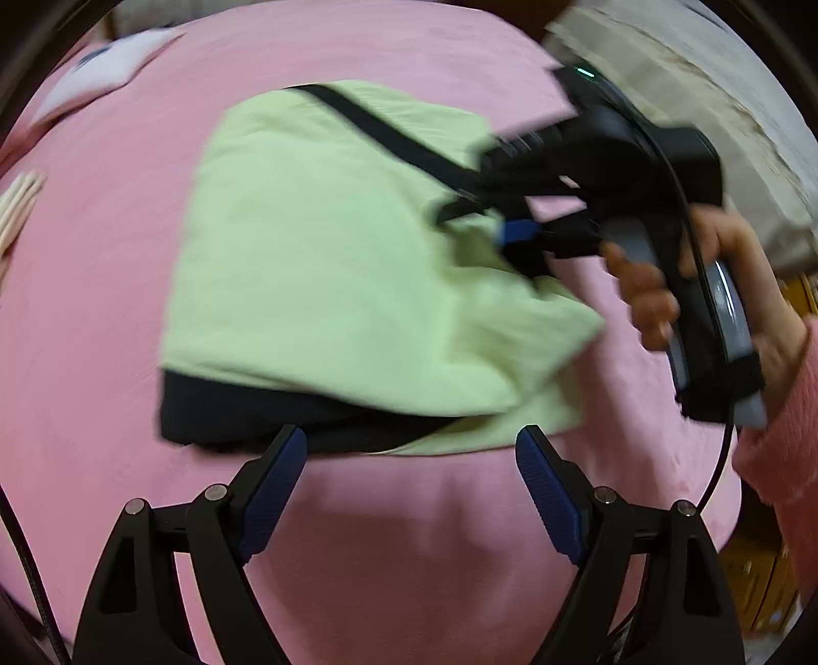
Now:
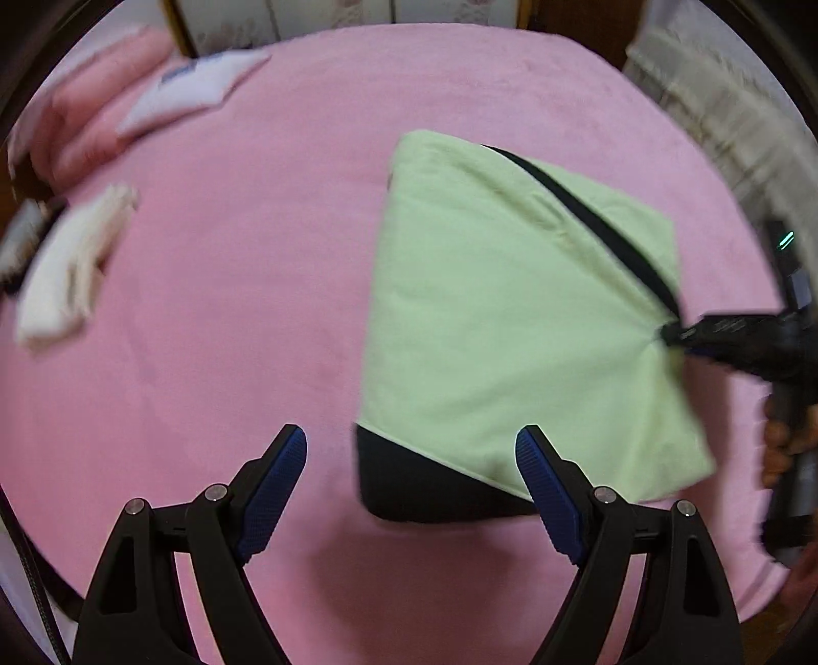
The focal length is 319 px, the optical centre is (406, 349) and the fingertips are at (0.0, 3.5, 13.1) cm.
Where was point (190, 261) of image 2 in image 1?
[74, 235]
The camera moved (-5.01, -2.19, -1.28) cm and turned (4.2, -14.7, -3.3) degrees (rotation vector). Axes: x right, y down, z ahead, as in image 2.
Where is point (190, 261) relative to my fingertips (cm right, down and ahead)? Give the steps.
Same point in image 1: (74, 235)
Lens distortion: too large to triangulate
Depth: about 24.7 cm
Right of the camera: about -20.8 cm
Down from the camera: about -8.4 cm
Offset = (right, down, depth) - fingertips = (-20.8, -8.4, 24.7) - (0.0, 3.5, 13.1) = (-20.8, -11.9, 11.6) cm
Between the fingers? no
